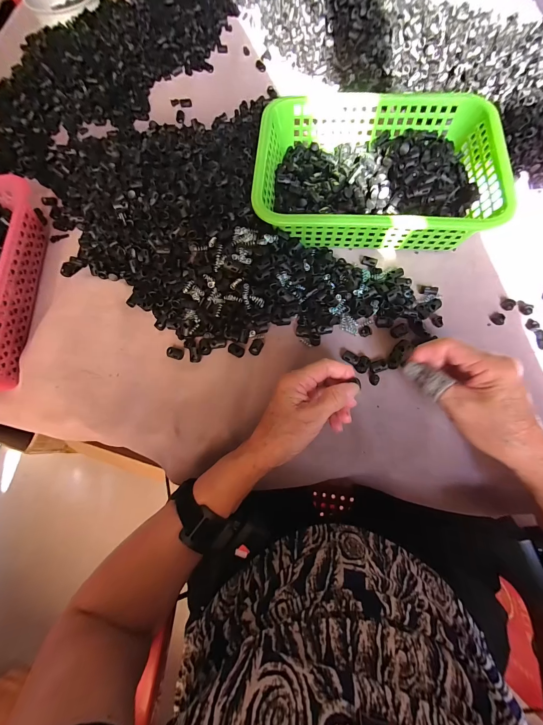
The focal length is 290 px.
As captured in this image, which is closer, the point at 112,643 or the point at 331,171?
the point at 112,643

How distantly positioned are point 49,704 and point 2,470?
0.90 m

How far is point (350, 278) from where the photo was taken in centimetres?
35.8

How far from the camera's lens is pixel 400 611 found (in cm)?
25.6

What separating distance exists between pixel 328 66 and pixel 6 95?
58.9 centimetres

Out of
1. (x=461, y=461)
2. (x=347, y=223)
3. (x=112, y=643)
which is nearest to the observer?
(x=112, y=643)

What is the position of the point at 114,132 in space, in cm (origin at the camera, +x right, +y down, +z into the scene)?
(-27.6, -40.4, 50.4)

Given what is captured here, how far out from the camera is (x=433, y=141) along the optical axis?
0.41m

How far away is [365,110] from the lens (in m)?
0.40

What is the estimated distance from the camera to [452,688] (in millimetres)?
221

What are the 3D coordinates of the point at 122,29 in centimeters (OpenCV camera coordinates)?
(-28.1, -62.6, 54.1)

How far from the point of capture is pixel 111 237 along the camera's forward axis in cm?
39.9

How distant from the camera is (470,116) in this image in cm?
38.8

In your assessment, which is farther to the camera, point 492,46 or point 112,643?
point 492,46

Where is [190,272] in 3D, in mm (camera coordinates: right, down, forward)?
(-105, -116, 370)

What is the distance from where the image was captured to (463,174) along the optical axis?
0.38 metres

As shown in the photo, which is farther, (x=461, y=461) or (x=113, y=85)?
(x=113, y=85)

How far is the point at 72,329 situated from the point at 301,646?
1.358 ft

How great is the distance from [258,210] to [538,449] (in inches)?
13.99

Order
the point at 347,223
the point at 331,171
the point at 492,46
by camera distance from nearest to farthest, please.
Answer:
1. the point at 347,223
2. the point at 331,171
3. the point at 492,46

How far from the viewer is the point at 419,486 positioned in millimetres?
334

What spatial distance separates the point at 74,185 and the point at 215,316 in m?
0.35

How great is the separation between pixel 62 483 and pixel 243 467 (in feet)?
2.89
